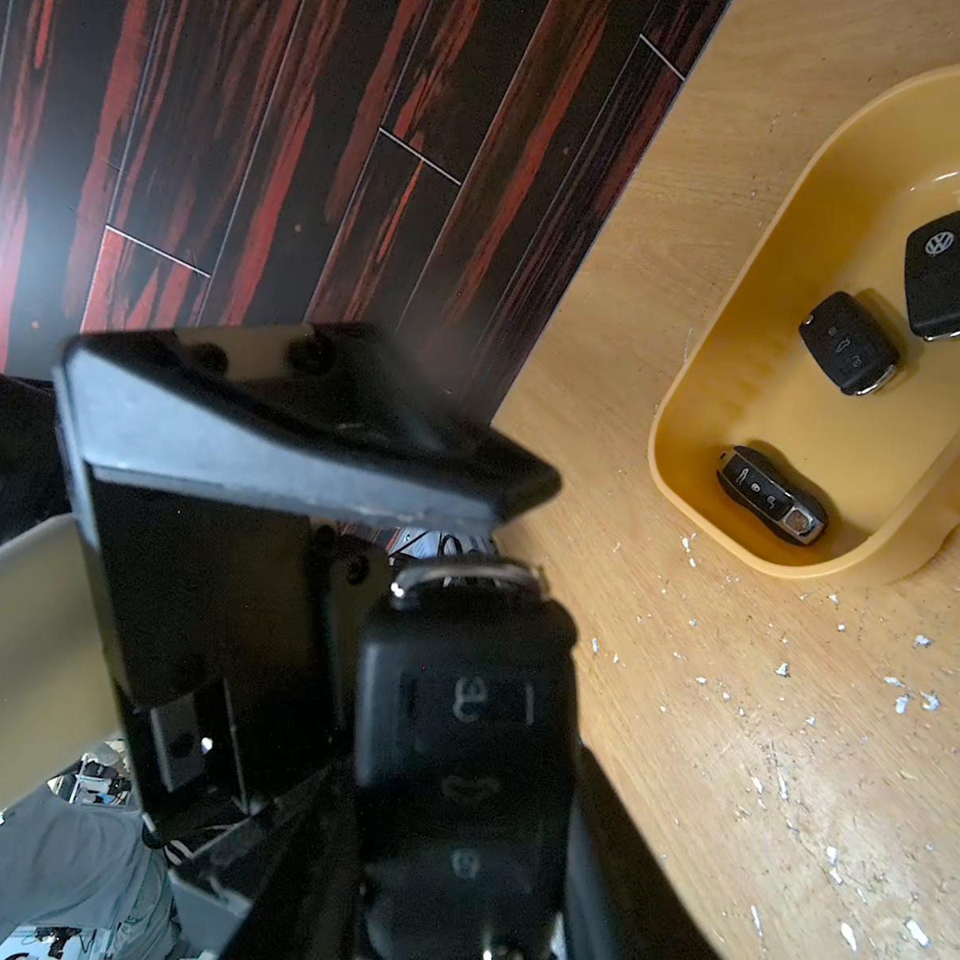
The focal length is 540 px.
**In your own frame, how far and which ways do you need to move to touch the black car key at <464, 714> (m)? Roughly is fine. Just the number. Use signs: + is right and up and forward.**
[+0.00, +0.03, -0.01]

